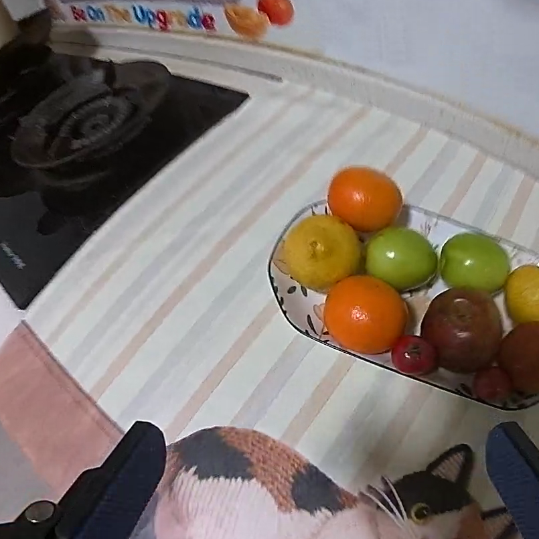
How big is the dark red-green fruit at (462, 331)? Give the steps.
Physical size ≈ 6.1 cm
Edges: (462, 288), (462, 372)
Size in the image = 372 - 288 = 84 px
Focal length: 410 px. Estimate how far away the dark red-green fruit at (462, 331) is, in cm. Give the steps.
Depth = focal length * physical size / size in the image = 410 * 6.1 / 84 = 29.8 cm
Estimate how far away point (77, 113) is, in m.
0.482
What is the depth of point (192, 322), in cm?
35.0
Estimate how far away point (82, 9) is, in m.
0.609
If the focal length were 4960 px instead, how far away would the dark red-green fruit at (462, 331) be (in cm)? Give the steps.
Depth = focal length * physical size / size in the image = 4960 * 6.1 / 84 = 360.2 cm
